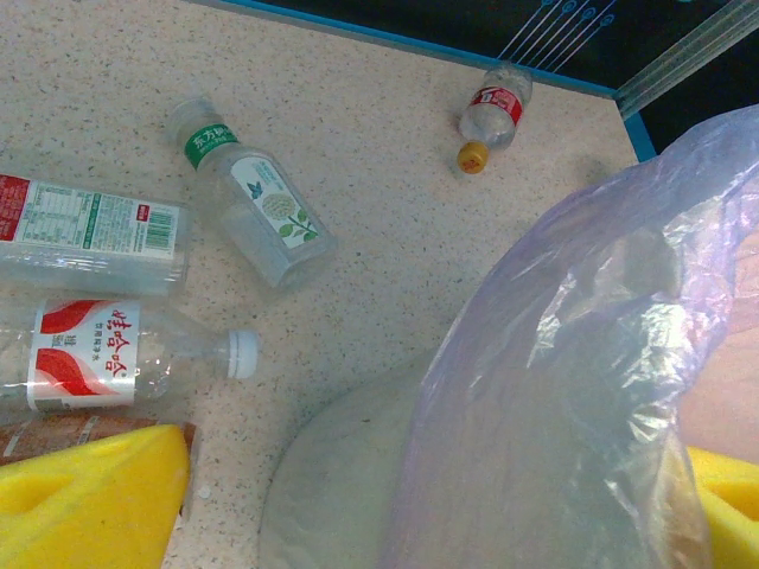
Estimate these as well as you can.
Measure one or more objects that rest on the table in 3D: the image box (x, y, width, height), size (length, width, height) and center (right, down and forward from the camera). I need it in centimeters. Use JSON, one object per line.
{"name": "clear plastic bottle", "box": [167, 98, 169, 191], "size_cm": [16.5, 4.5, 6.6], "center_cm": [-10.5, -6.9, 34.5]}

